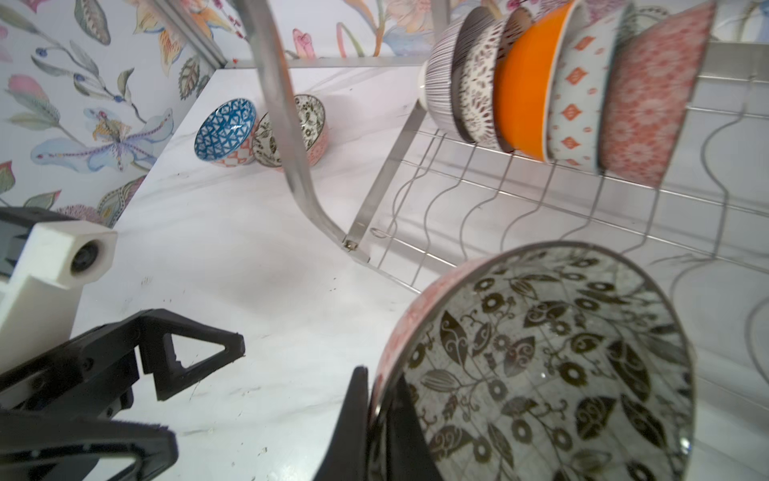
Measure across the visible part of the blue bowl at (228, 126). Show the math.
Actual size ≈ 11.9 cm
Opposite edges: (199, 158), (251, 102)
Size in pixels = √((251 − 199)² + (158 − 102)²) = 76 px
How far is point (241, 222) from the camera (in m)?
0.416
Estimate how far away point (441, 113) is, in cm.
25.4
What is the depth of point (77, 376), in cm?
16.1
